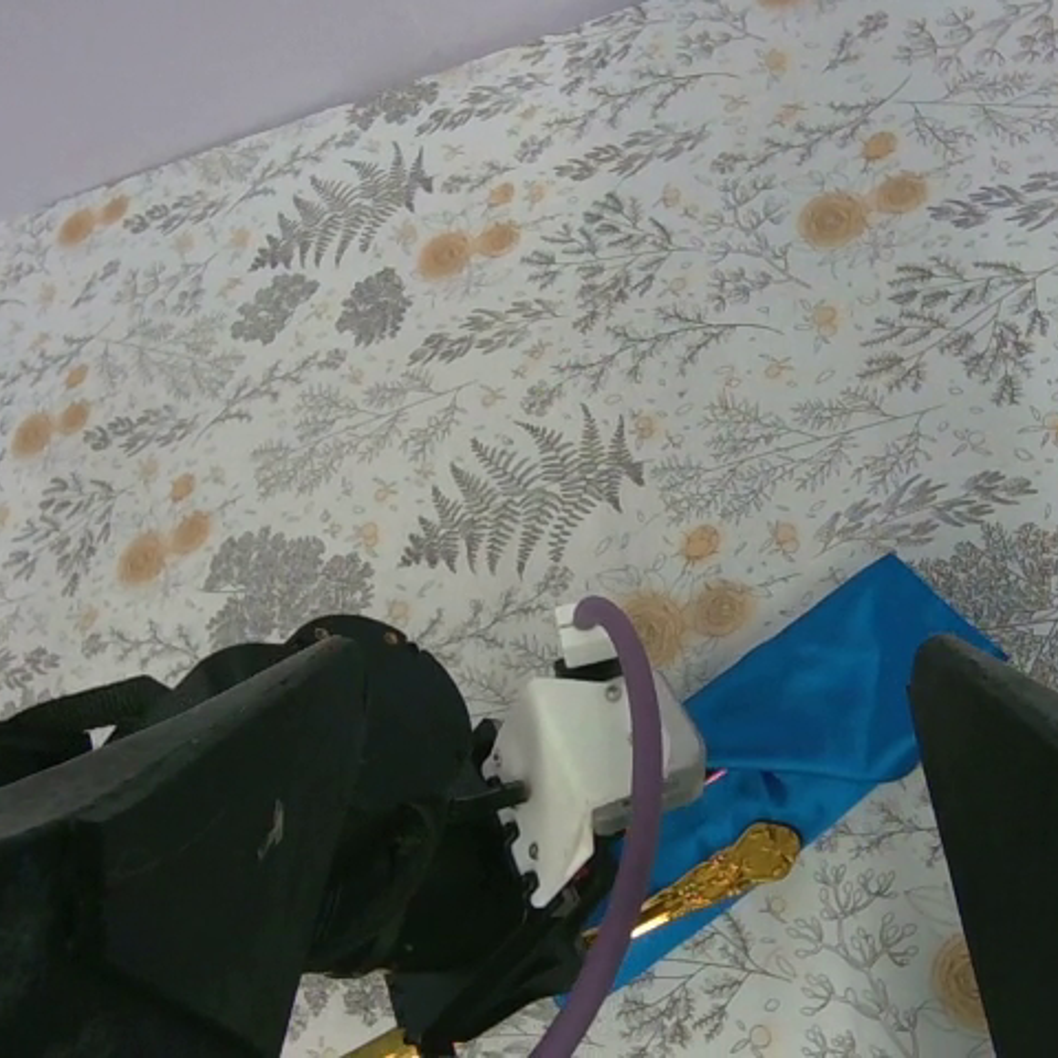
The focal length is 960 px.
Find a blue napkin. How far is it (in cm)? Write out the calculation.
Pixel: (805, 715)
Edge pixels: (743, 657), (852, 804)
Apparent size = sqrt((852 - 743)^2 + (804 - 657)^2) = 183 px
True size: about 8.4 cm
Depth = focal length * true size / apparent size = 960 * 8.4 / 183 = 44.1 cm
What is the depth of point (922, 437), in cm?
48.7
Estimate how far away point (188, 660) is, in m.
0.592
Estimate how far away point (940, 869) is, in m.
0.413
